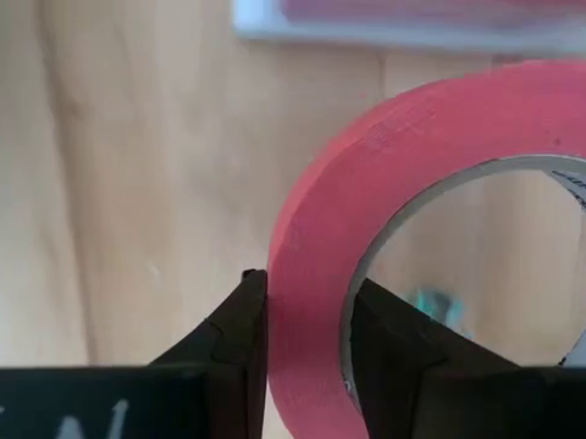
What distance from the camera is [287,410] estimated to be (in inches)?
3.59

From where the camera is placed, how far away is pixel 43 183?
0.165m

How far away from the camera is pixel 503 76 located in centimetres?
7.8

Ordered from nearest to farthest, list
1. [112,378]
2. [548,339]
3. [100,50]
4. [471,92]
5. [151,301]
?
1. [112,378]
2. [471,92]
3. [100,50]
4. [151,301]
5. [548,339]

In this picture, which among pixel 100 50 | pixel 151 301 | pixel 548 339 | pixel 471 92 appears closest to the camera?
pixel 471 92

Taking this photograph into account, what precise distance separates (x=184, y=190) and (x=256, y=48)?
6.7cm

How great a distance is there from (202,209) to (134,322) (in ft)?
0.207

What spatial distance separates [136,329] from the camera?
0.594 ft

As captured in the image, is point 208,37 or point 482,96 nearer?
point 482,96

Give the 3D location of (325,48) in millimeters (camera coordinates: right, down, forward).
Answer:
(13, -71, 165)

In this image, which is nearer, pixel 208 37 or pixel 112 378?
pixel 112 378

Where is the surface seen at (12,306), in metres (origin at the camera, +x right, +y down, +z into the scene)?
(-0.130, 0.040, 0.174)

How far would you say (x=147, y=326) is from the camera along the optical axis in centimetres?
18.1

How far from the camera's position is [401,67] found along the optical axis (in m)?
0.169

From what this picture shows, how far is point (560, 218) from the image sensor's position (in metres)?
0.189

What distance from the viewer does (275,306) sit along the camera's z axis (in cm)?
8.7

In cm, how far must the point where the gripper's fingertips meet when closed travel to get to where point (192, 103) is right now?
10.0

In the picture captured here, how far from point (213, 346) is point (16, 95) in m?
0.156

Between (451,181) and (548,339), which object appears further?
(548,339)

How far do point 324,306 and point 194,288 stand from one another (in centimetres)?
10.7

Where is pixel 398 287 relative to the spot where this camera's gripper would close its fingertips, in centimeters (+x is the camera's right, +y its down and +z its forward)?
(4.5, 1.2, 7.8)

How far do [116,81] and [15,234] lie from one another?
3.24 inches

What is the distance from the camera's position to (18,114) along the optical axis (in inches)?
6.25

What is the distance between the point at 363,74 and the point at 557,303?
0.473 feet

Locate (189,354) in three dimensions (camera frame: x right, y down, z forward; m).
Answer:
(-0.016, 0.021, 0.061)

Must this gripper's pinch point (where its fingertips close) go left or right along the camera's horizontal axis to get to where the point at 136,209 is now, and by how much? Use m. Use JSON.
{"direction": "left", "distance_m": 0.074}

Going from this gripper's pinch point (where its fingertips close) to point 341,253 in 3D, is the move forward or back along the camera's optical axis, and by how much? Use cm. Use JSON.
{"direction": "back", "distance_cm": 2.4}
